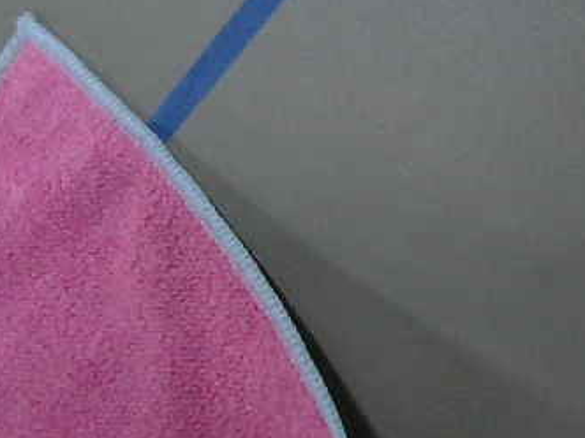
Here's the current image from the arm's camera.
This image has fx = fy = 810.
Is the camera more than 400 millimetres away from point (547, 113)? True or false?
False.
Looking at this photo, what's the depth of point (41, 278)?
266 millimetres or so.
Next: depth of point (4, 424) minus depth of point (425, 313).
Looks like 56 millimetres.
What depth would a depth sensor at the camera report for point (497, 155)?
Somewhere near 206 millimetres.
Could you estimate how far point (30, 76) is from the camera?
Roughly 279 millimetres from the viewpoint.
